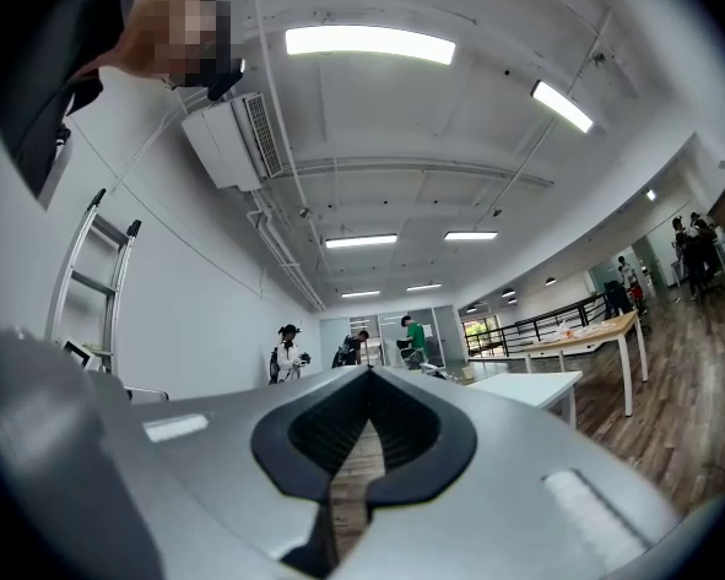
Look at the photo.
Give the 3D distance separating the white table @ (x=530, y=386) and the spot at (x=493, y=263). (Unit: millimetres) 5149 millimetres.
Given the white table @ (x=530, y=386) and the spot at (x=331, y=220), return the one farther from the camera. The spot at (x=331, y=220).
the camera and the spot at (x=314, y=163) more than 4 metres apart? No.
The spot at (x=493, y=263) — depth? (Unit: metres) 4.640 metres.
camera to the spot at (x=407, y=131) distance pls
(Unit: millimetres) 1791 millimetres.
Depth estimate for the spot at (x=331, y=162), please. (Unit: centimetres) 203.4 centimetres.
